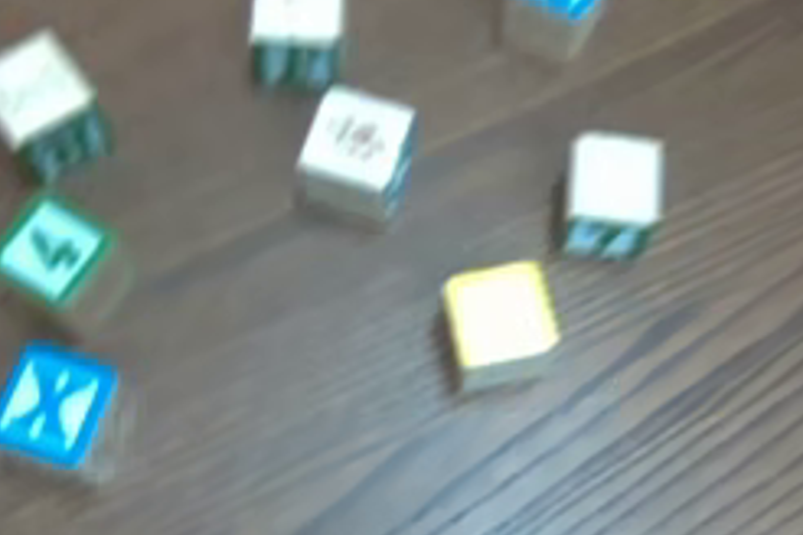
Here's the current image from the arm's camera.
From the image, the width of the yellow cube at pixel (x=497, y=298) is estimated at 1.3 in.
